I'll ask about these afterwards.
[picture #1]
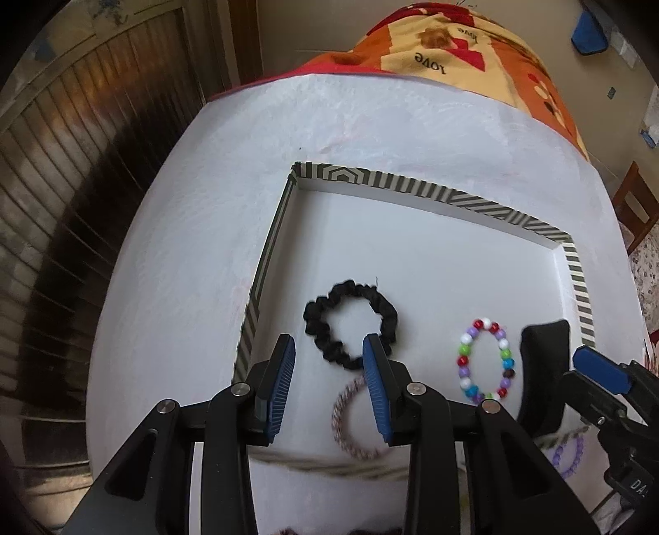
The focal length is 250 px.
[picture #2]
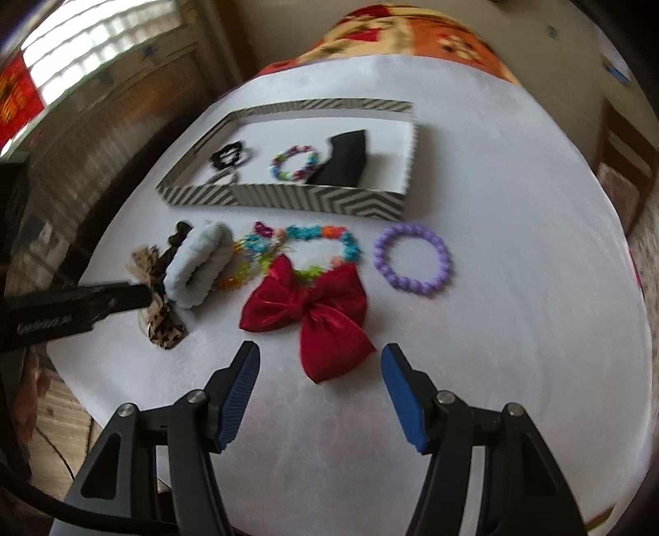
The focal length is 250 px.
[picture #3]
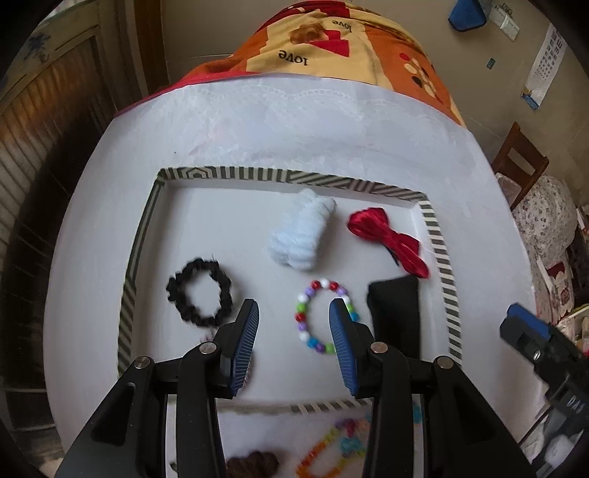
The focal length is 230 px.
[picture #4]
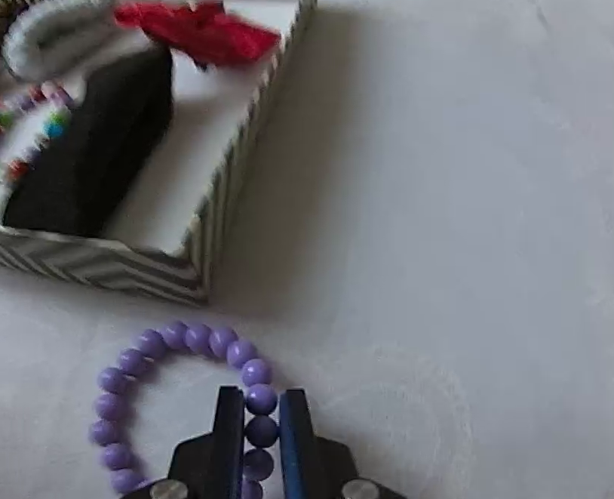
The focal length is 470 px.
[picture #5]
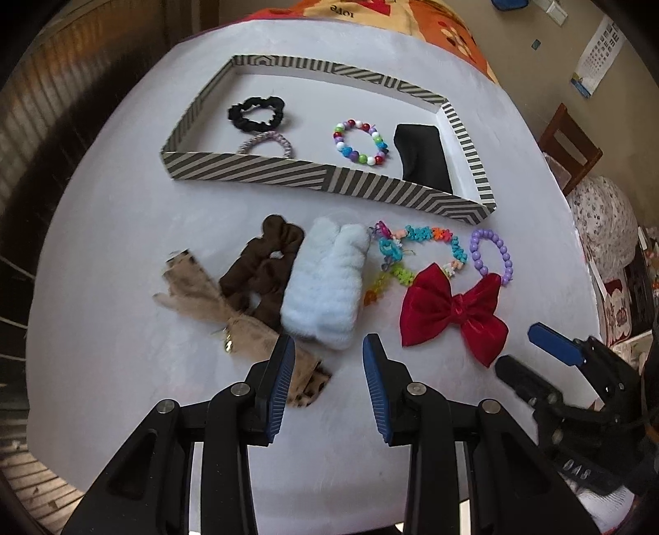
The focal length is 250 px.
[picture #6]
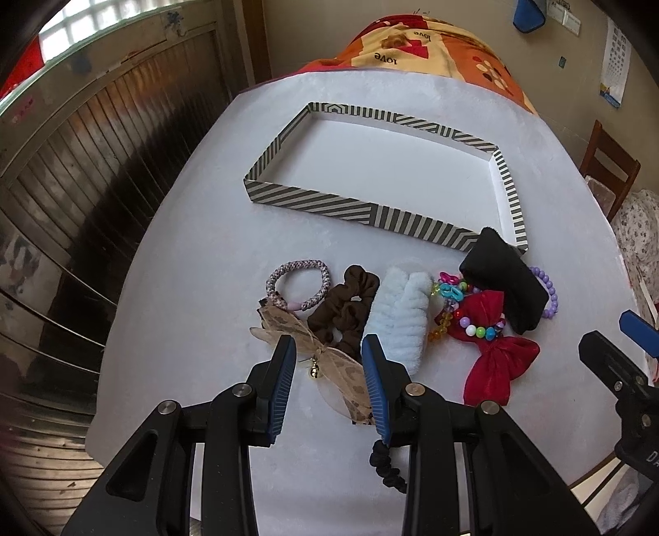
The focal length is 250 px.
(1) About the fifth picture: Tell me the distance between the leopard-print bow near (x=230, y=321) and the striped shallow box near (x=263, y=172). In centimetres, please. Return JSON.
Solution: {"result_cm": 12.3}
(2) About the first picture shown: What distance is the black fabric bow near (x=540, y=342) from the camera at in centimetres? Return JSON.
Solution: {"result_cm": 15.6}
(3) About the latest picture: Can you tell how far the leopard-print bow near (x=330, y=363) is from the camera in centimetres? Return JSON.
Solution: {"result_cm": 17.9}
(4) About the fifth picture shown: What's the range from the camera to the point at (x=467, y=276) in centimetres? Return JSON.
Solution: {"result_cm": 22.5}
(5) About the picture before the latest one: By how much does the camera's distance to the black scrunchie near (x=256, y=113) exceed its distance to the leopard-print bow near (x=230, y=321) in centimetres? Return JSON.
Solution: {"result_cm": 9.3}
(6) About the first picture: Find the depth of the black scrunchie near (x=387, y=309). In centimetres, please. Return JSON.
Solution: {"result_cm": 16.8}
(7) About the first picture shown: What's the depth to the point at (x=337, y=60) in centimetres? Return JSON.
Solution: {"result_cm": 25.5}
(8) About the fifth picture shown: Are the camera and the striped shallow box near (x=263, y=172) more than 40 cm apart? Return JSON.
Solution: {"result": false}
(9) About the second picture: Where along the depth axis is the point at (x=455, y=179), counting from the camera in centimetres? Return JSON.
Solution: {"result_cm": 24.1}
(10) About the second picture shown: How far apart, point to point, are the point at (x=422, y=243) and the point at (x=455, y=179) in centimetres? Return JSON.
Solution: {"result_cm": 11.1}
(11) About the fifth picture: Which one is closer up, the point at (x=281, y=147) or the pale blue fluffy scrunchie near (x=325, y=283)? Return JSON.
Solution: {"result": "pale blue fluffy scrunchie near (x=325, y=283)"}
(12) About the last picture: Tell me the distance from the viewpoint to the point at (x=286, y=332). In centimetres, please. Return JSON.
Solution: {"result_cm": 19.1}
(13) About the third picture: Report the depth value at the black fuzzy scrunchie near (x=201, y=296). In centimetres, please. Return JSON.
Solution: {"result_cm": 19.6}
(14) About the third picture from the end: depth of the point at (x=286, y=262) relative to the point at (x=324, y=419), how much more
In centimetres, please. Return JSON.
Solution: {"result_cm": 3.1}
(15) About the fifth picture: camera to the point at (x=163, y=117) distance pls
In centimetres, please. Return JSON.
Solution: {"result_cm": 21.6}
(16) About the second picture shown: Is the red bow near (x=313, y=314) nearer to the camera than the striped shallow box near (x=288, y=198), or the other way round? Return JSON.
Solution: {"result": "red bow"}
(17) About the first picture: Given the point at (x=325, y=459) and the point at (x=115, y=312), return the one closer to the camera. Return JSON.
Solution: {"result": "point at (x=325, y=459)"}
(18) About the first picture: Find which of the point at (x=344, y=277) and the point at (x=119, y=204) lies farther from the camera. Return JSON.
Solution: {"result": "point at (x=119, y=204)"}
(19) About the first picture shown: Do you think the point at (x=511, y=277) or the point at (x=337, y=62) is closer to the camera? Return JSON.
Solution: {"result": "point at (x=511, y=277)"}
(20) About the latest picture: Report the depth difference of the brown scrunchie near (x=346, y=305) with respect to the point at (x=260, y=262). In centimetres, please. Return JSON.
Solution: {"result_cm": -4.9}
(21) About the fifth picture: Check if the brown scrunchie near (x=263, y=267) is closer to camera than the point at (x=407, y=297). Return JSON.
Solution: {"result": true}
